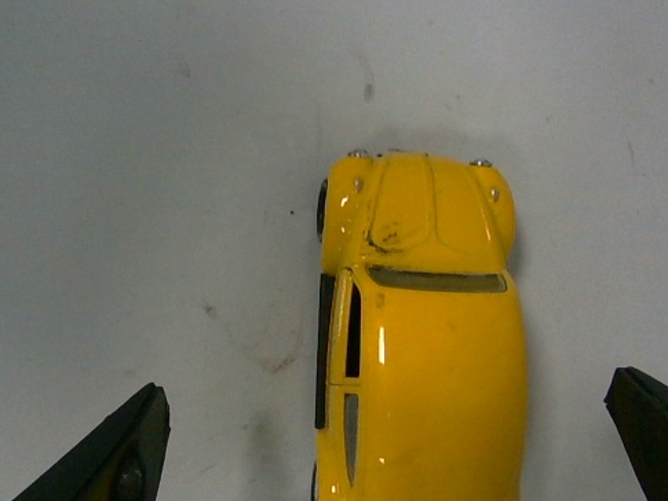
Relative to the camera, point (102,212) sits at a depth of 143 millimetres.
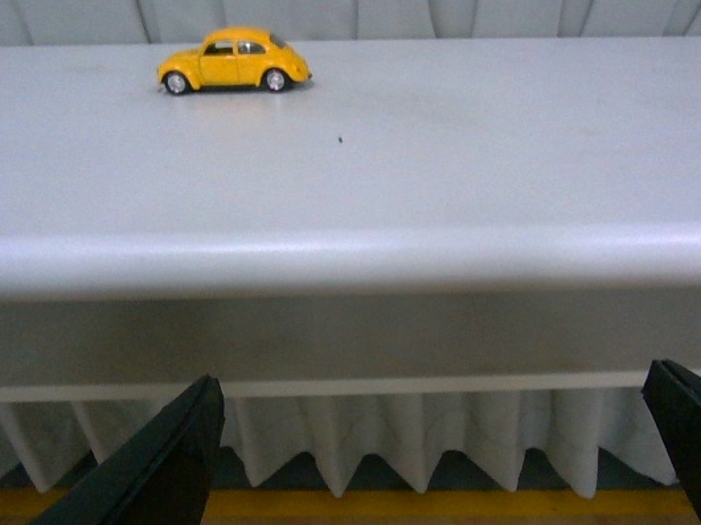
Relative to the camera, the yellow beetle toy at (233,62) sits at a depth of 401 millimetres.
